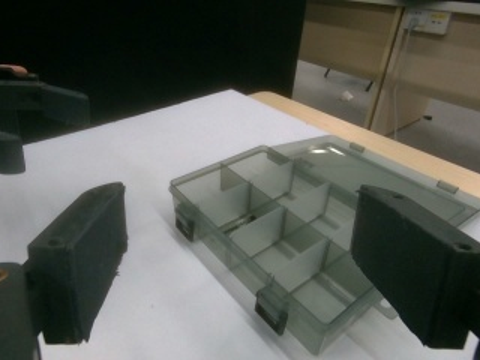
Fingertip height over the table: 0.159 m
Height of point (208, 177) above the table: 0.029 m
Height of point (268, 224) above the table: 0.032 m
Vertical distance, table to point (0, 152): 0.140 m
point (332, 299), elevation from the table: 0.000 m
